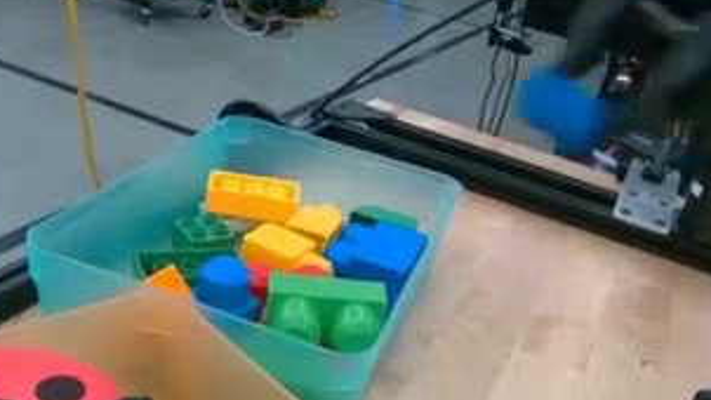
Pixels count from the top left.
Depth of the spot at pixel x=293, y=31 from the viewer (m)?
4.54 m.
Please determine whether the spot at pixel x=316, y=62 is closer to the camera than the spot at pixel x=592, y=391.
Nope.
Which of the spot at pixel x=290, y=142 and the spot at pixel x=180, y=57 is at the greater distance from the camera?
The spot at pixel x=180, y=57.
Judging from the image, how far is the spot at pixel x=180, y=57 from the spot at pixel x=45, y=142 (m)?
1.23 m.
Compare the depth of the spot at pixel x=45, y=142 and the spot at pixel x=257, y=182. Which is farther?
The spot at pixel x=45, y=142.
